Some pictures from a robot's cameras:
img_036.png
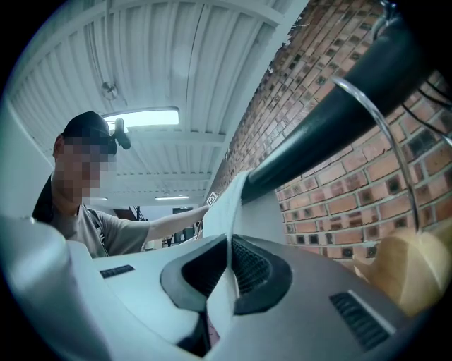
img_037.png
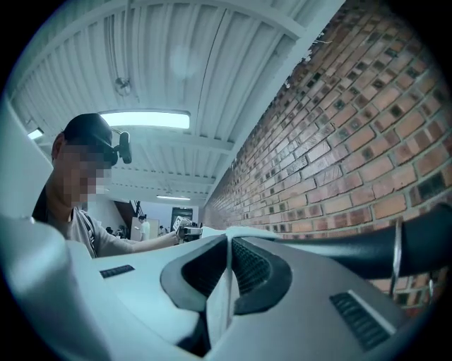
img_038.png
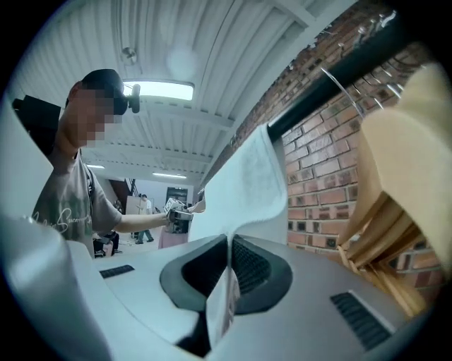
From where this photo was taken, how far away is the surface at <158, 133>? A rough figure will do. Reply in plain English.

The range from the camera to the surface at <158, 133> is 1.9 meters.

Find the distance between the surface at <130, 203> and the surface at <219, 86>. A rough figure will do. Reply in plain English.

The distance of the surface at <130, 203> from the surface at <219, 86> is about 6.5 meters.

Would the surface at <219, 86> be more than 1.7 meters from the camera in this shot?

No

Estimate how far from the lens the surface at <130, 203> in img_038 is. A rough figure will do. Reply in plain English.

Relative to the camera, the surface at <130, 203> in img_038 sits at a depth of 4.4 meters.

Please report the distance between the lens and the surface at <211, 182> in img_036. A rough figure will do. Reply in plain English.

By my estimate, the surface at <211, 182> in img_036 is 2.6 meters from the camera.

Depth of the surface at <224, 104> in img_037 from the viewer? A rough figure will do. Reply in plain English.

The camera sees the surface at <224, 104> in img_037 at a depth of 1.2 meters.

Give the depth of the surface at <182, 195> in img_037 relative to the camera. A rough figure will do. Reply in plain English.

The estimated depth of the surface at <182, 195> in img_037 from the camera is 3.9 meters.

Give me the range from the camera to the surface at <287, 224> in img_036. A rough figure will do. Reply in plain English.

From the lens, the surface at <287, 224> in img_036 is about 0.5 meters away.

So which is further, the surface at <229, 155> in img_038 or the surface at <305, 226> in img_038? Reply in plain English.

Checking the surface at <229, 155> in img_038 against the surface at <305, 226> in img_038, the farther from the camera turns out to be the surface at <229, 155> in img_038.

